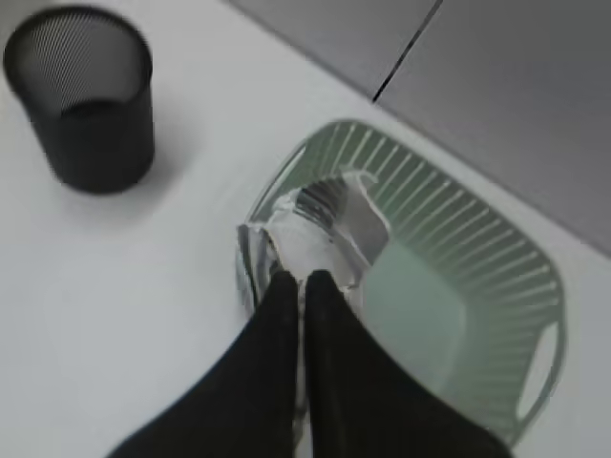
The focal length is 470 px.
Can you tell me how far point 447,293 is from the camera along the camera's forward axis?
355 mm

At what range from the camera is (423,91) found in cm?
41.3

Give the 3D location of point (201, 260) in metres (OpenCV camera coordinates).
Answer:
(-0.073, 0.033, 0.327)

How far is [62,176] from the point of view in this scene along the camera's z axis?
31.2 cm

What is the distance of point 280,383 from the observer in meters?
0.073

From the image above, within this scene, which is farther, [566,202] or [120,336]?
[566,202]

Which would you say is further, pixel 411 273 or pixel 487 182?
pixel 487 182

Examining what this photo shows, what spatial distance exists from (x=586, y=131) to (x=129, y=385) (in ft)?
1.236

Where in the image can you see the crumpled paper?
[319, 223]

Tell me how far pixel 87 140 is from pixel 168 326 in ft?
0.419

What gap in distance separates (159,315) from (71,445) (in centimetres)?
8.7

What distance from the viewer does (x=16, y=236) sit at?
1.001ft

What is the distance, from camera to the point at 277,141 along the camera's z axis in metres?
0.368

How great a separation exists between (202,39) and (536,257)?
302mm

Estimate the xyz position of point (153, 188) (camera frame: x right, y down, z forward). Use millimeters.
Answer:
(-110, -17, 335)

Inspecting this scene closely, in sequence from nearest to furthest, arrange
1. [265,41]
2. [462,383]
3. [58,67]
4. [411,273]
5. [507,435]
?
[507,435] < [58,67] < [462,383] < [411,273] < [265,41]

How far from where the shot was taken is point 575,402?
35.8 cm

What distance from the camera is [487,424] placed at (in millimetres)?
277
